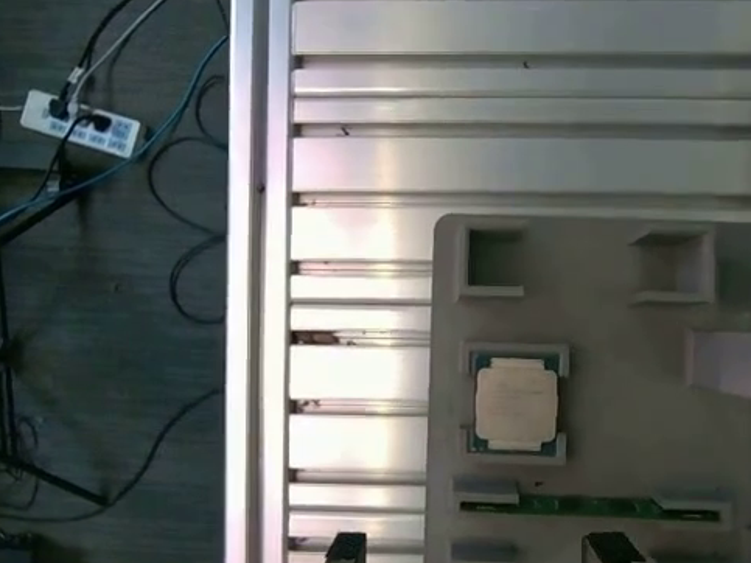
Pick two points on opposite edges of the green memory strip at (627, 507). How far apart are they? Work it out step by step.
Real size ~ 13.2 cm
Edge pixels: (465, 502), (717, 511)
Size in the image = sqrt((717 - 465)**2 + (511 - 502)**2) = 252 px
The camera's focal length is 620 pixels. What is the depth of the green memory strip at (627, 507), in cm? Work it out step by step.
Distance from the camera = focal length * real size / size in the image = 620 * 13.2 / 252 = 32.5 cm
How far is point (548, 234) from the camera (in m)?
0.343
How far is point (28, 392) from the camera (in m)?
1.217
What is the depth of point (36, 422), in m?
1.217
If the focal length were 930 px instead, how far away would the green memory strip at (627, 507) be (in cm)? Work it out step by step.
Distance from the camera = focal length * real size / size in the image = 930 * 13.2 / 252 = 48.7 cm
